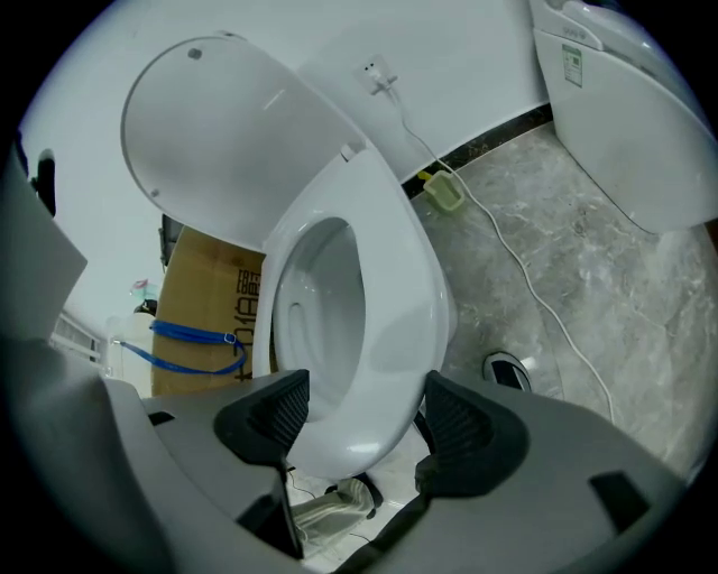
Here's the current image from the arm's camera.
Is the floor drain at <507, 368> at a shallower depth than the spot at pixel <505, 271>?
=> Yes.
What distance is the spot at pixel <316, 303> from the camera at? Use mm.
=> 400 mm from the camera.
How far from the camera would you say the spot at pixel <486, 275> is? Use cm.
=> That's 44.1 cm.
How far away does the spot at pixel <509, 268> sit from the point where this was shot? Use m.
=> It's about 0.396 m away.
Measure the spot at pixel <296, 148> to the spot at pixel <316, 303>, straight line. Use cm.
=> My estimate is 31.9 cm.
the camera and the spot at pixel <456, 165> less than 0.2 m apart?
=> No.
